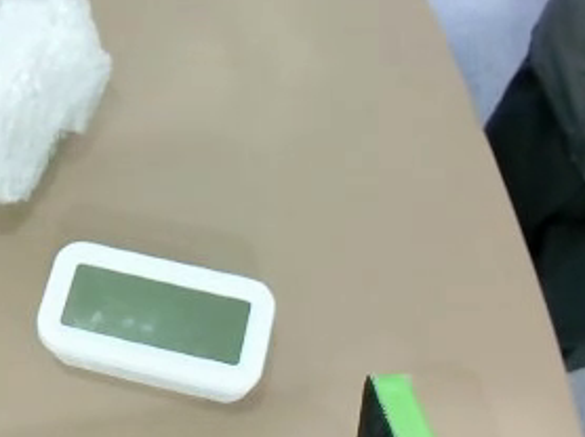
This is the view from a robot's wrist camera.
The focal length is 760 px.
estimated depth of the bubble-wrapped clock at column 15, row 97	45.3 centimeters.
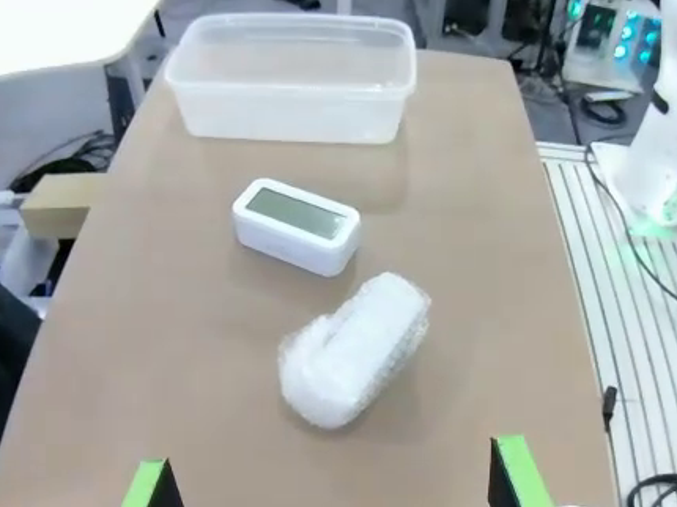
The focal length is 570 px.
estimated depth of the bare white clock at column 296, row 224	61.2 centimeters.
